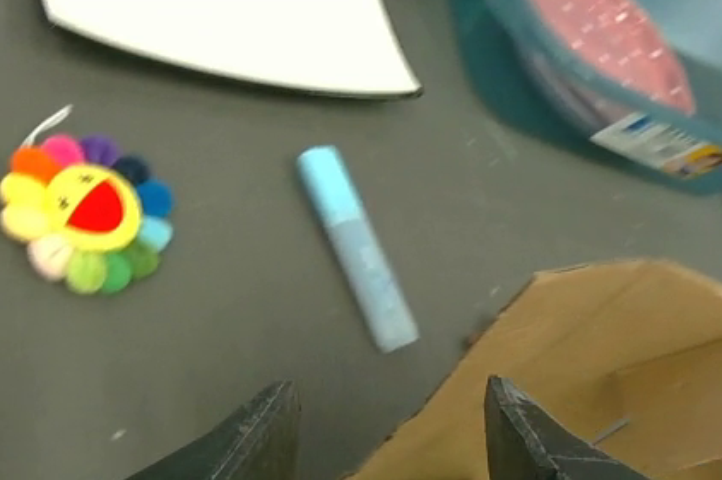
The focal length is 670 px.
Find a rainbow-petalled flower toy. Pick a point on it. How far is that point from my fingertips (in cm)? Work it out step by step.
Where the fingertips would meet: pixel (389, 396), depth ≈ 14.9 cm
Rainbow-petalled flower toy: pixel (86, 205), depth ≈ 27.8 cm
Ahead = object depth − fingertip depth = 27.8 − 14.9 = 12.9 cm
Right of the fingertips ≈ -12.6 cm
Down from the fingertips ≈ -6.3 cm
Distance = √(ahead² + right² + down²) = √(12.9² + (-12.6)² + (-6.3)²) = 19.1 cm
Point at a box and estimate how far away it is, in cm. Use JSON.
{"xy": [721, 398], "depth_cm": 21.9}
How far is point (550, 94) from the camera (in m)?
0.492
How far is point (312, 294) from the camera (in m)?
0.343
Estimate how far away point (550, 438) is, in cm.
10.7
